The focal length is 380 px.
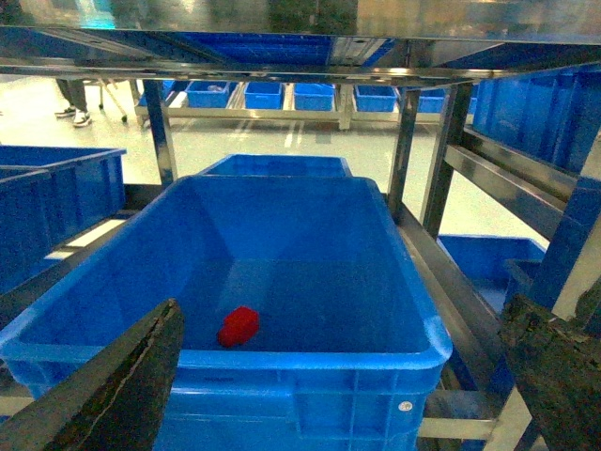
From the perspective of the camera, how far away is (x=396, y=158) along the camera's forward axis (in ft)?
3.334

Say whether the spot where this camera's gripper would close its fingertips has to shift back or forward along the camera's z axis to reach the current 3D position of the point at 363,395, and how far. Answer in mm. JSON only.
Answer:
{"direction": "forward", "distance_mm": 160}

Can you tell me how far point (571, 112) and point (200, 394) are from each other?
26.72 inches

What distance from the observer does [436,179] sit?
99.3cm

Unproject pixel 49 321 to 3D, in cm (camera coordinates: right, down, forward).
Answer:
(-20.8, 7.0, 30.6)

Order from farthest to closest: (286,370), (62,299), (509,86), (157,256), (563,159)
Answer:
(509,86) > (563,159) > (157,256) > (62,299) > (286,370)

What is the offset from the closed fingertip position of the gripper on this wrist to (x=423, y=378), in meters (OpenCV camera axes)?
(0.072, 0.074, 0.154)

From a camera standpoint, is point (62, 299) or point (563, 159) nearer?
point (62, 299)

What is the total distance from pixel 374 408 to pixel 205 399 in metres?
0.118

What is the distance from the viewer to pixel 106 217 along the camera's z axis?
1037 millimetres

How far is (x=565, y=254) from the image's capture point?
334 mm

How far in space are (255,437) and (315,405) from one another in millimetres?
56

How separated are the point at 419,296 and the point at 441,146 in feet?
2.424

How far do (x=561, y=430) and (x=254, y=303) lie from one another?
534mm

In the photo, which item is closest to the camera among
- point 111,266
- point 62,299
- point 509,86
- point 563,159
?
point 62,299

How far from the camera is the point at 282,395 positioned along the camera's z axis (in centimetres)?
25.1

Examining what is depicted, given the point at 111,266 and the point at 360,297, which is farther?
the point at 360,297

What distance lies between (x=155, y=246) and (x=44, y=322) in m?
0.212

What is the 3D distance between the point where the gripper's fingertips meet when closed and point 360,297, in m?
0.513

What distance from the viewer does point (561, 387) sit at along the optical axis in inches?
3.11

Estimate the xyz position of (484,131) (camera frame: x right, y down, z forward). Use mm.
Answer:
(472, -276, 990)

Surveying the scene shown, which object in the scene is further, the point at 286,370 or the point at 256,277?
the point at 256,277

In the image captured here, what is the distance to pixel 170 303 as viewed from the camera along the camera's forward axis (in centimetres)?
9.5

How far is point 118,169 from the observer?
1.072 m

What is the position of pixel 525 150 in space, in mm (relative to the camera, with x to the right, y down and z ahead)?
(457, -176, 777)

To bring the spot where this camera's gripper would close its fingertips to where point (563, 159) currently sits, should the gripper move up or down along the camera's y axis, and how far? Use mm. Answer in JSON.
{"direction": "up", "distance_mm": 149}

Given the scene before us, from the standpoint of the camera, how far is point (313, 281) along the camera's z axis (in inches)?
25.52
